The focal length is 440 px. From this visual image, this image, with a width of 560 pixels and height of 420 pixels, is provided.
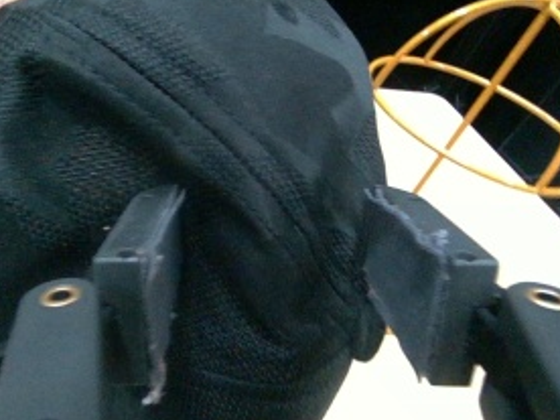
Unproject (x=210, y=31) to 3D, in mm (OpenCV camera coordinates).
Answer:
(-18, -46, 112)

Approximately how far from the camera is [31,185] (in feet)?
0.33

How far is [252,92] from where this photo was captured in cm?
11.4

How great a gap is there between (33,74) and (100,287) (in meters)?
0.06

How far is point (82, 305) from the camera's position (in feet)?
0.20

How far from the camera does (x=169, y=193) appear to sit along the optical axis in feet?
0.32

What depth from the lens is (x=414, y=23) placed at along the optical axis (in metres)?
1.47

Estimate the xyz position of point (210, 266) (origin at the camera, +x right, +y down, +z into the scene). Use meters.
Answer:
(-0.018, 0.014, 0.112)

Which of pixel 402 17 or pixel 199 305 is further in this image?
pixel 402 17

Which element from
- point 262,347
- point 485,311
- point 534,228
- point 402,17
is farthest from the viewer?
point 402,17

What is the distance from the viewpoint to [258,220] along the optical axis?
0.11m

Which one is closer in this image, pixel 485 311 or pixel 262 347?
pixel 485 311

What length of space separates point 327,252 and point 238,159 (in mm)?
38

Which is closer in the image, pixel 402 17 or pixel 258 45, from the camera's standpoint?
pixel 258 45

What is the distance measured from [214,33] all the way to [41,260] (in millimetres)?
73

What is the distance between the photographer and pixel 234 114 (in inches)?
4.29

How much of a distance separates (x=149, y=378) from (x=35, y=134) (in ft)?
0.21

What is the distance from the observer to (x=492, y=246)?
1.746ft

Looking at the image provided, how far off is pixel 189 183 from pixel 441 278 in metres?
0.06

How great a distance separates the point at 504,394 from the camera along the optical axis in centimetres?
6.9

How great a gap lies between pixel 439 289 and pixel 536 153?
5.948ft

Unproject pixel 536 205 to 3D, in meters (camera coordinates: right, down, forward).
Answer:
(0.340, -0.006, 0.629)

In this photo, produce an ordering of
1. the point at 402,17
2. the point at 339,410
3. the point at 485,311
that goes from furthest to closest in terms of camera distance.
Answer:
the point at 402,17 > the point at 339,410 > the point at 485,311
